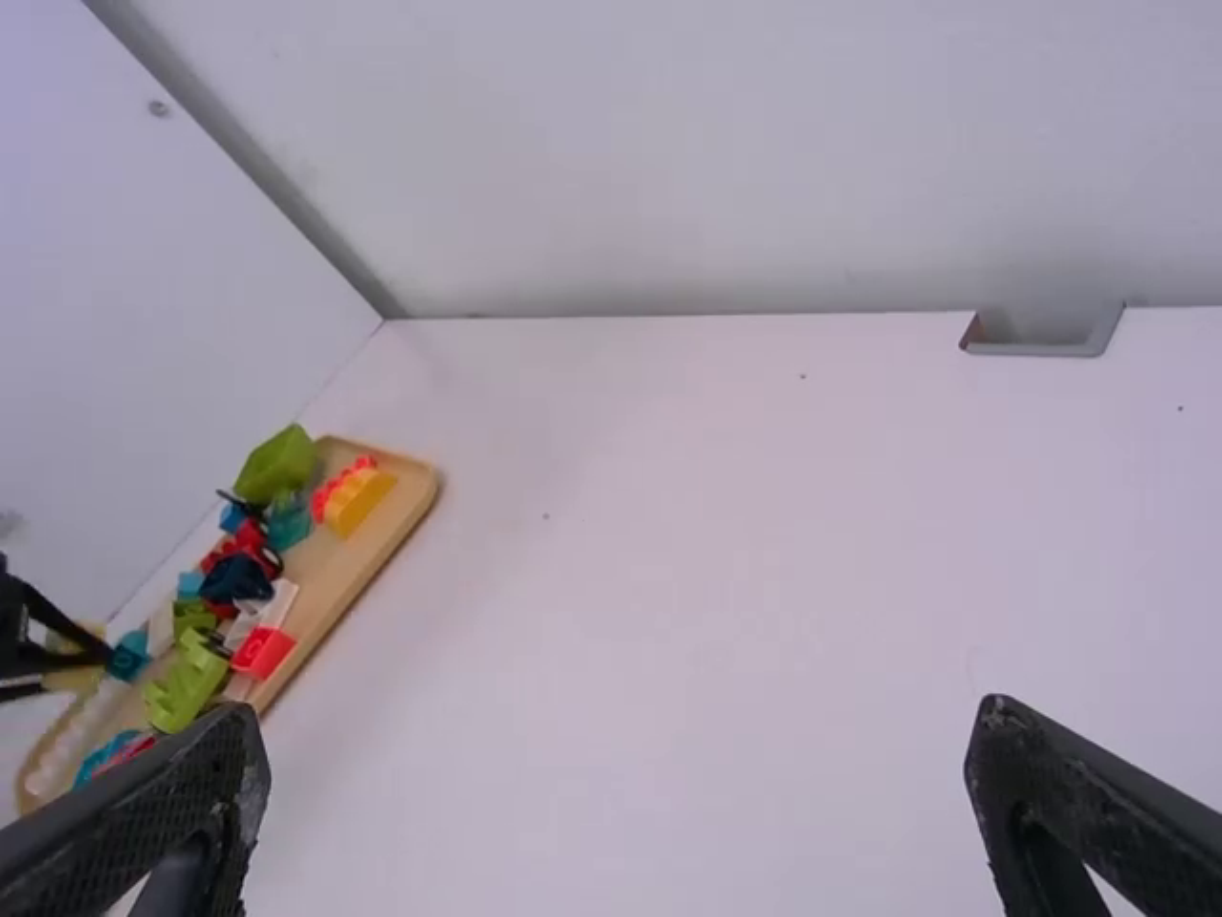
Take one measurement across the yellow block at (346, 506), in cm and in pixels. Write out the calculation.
Real span ~ 5.7 cm
Edge pixels: (328, 525), (381, 473)
Apparent span = sqrt((381 - 328)**2 + (525 - 473)**2) = 74 px
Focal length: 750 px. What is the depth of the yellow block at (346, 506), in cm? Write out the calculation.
Depth = focal length * real span / apparent span = 750 * 5.7 / 74 = 57.8 cm
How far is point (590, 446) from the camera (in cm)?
49.0
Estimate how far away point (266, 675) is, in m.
0.491
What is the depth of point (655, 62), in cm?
40.5
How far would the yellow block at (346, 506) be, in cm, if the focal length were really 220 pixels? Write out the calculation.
Depth = focal length * real span / apparent span = 220 * 5.7 / 74 = 16.9 cm
